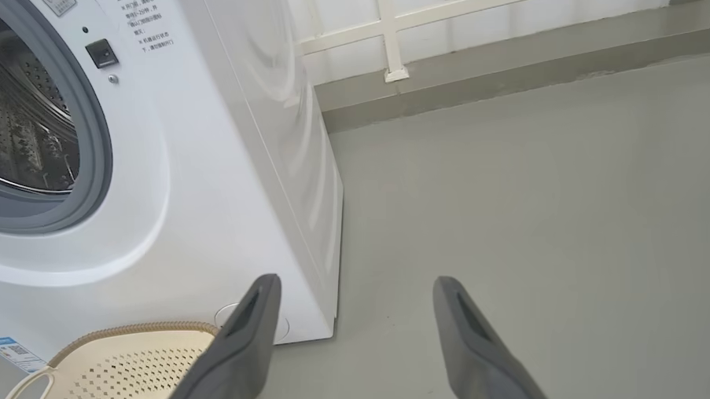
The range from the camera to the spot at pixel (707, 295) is 47.2 centimetres.
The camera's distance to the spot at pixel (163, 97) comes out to 34.4 centimetres.
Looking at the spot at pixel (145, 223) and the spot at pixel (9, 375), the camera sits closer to the spot at pixel (145, 223).
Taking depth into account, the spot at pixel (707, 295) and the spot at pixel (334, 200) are 55.8 centimetres apart.
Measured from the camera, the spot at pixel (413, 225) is 72.5 centimetres away.
